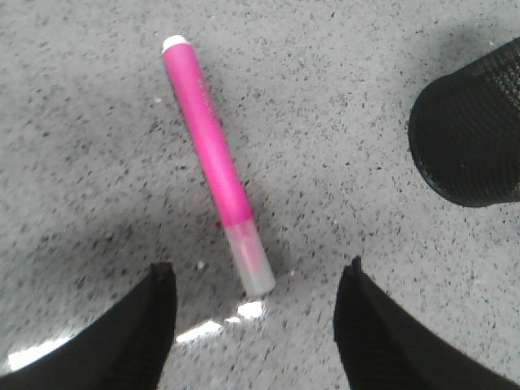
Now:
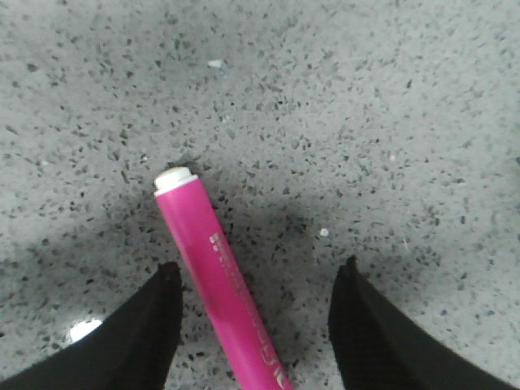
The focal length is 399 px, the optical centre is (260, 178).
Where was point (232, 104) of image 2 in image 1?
[217, 9]
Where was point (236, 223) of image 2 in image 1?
[213, 86]
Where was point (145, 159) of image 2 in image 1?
[156, 35]
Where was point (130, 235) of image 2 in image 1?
[142, 82]
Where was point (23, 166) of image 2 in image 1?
[75, 26]
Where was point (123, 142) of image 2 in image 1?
[143, 21]
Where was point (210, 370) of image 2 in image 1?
[189, 179]
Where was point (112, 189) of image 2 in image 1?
[132, 50]
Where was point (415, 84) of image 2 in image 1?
[336, 16]
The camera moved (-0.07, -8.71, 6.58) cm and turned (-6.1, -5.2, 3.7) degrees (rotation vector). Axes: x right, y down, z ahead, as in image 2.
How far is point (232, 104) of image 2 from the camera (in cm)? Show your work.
In image 1: (217, 9)
Lens distortion: small
Without the rotation = (217, 9) rotated by (6.1, 5.2, -3.7) degrees = (239, -40)
Disparity in y = -40 - 104 = -144 px
Pixels from centre = -40 - 178 = -218 px
Depth = (focal length * move down - pixels from centre * move ahead) / disparity = (399 * (-8.71) - (-218) * 6.58) / (-144) = (-3475.29 - (-1434.44)) / (-144) = -2040.85 / (-144) = 14.2 cm
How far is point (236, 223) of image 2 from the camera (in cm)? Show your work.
In image 1: (213, 86)
Lens distortion: small
Without the rotation = (213, 86) rotated by (6.1, 5.2, -3.7) degrees = (241, 43)
Disparity in y = 43 - 223 = -180 px
Pixels from centre = 43 - 178 = -135 px
Depth = (focal length * move down - pixels from centre * move ahead) / disparity = (399 * (-8.71) - (-135) * 6.58) / (-180) = (-3475.29 - (-888.3)) / (-180) = -2586.99 / (-180) = 14.4 cm
